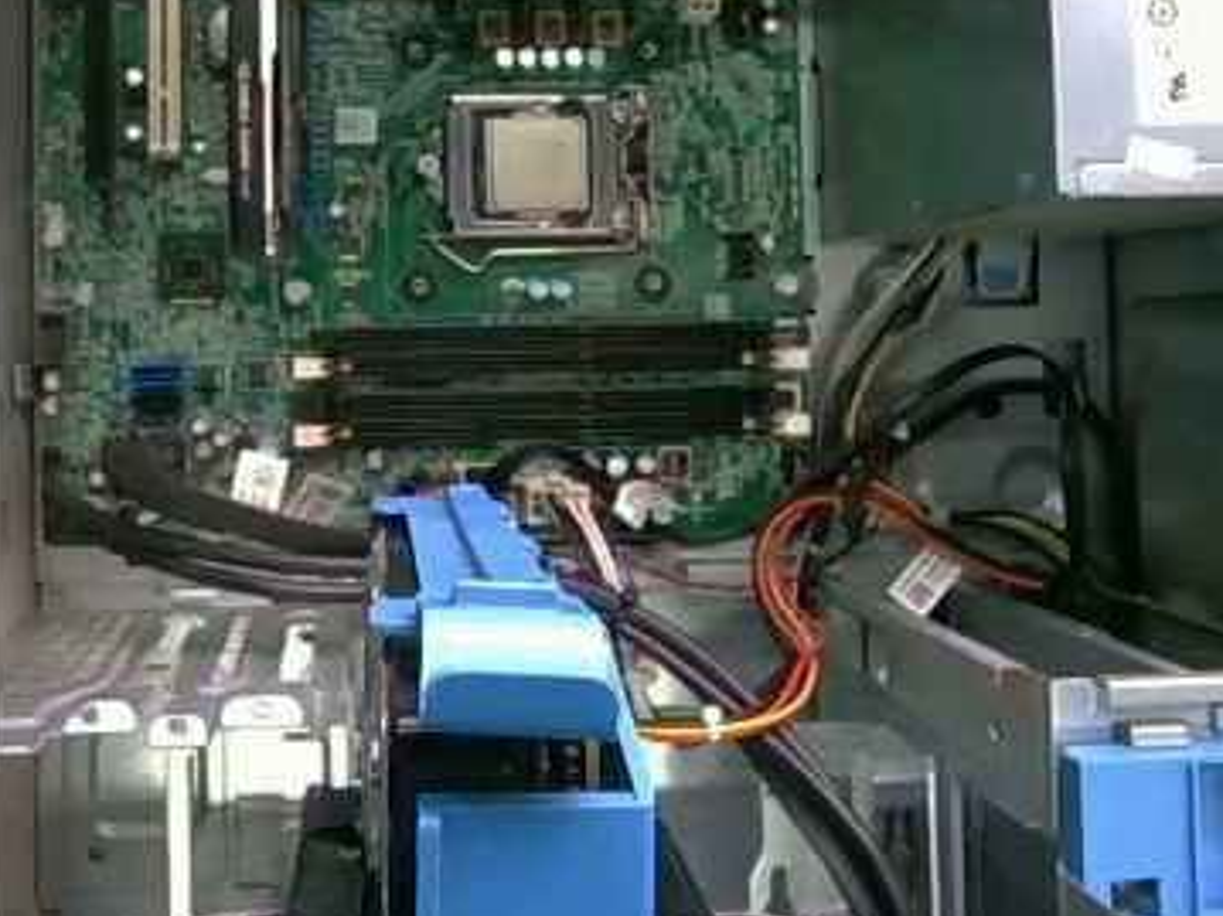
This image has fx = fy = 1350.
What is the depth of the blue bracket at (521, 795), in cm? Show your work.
Physical size ≈ 2.0 cm
Edge pixels: (416, 805), (653, 784)
Size in pixels = √((653 - 416)² + (805 - 784)²) = 238 px
Distance = focal length · physical size / size in pixels = 1350 · 2.0 / 238 = 11.3 cm
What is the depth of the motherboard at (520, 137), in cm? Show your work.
Physical size ≈ 24.1 cm
Edge pixels: (42, 137), (798, 137)
Size in pixels = 798 - 42 = 756 px
Distance = focal length · physical size / size in pixels = 1350 · 24.1 / 756 = 43.0 cm
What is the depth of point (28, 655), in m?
0.353
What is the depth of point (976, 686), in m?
0.319
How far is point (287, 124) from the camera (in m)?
0.361
